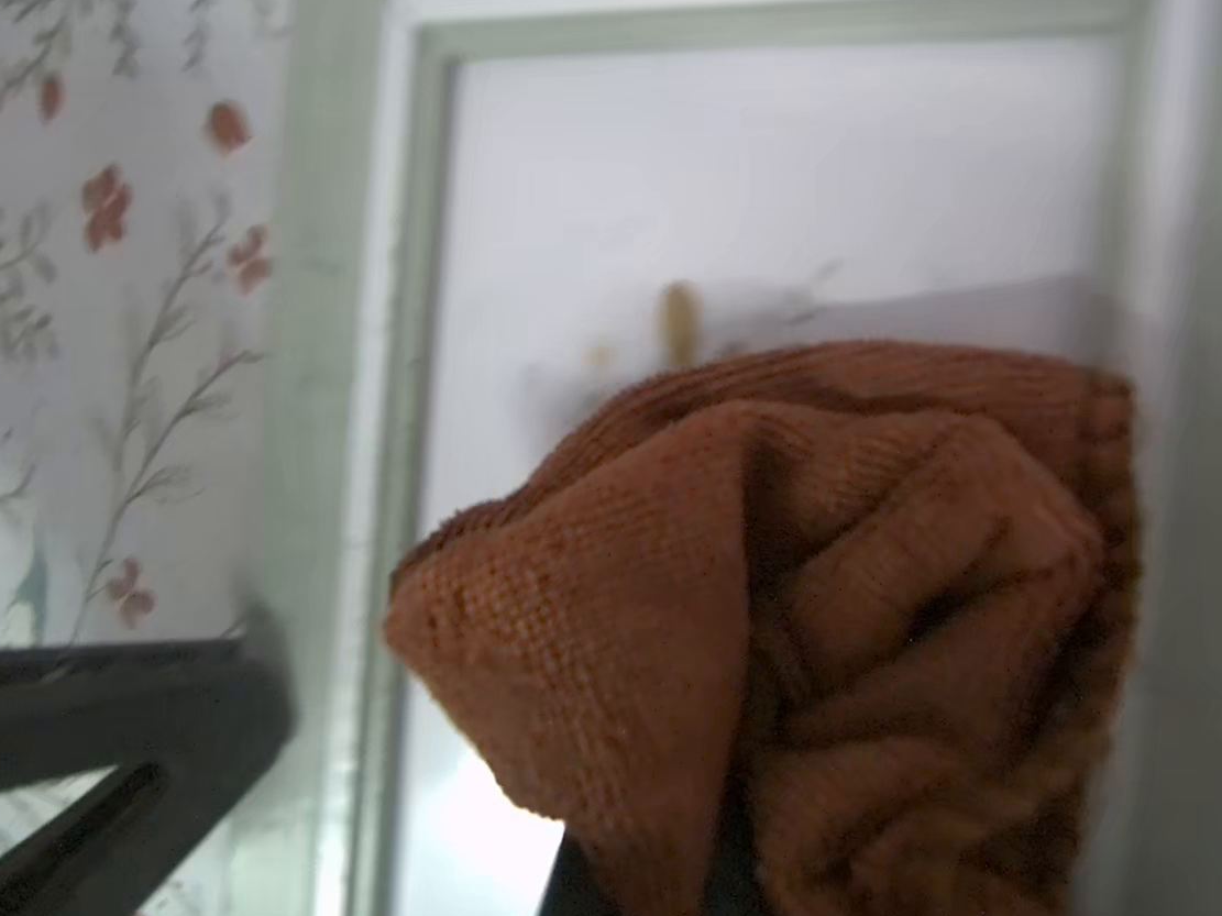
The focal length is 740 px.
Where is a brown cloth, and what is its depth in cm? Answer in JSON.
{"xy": [796, 594], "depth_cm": 9.2}
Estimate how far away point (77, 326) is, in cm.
17.0
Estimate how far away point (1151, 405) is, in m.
0.096
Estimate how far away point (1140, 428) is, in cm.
9.6
